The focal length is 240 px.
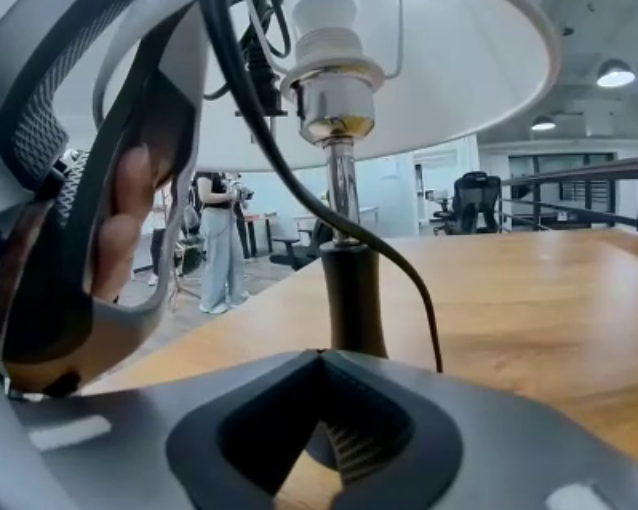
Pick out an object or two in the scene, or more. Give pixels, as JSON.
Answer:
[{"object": "cord", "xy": [234, 63]}]

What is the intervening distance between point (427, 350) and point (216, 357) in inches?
8.99

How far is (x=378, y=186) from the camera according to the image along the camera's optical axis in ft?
9.84

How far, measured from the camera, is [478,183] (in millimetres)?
1985

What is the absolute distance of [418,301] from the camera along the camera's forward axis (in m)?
0.34

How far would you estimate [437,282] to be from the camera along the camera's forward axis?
400 millimetres

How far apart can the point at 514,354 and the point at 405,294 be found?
0.19 meters

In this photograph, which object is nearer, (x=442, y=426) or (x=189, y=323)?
(x=442, y=426)

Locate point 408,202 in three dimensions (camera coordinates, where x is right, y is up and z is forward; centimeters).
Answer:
(116.9, 67.5, 297.6)

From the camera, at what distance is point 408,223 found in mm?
3041

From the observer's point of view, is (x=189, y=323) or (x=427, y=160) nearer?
(x=189, y=323)

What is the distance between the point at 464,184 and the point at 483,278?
209.1 cm

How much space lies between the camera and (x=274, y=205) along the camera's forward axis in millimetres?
3629

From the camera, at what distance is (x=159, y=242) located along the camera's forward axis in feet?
9.95

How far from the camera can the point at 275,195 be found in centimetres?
359.5

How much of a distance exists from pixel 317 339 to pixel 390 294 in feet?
0.52

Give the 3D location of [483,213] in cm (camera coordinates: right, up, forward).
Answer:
(160.4, 37.5, 205.1)

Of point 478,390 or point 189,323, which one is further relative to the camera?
point 189,323
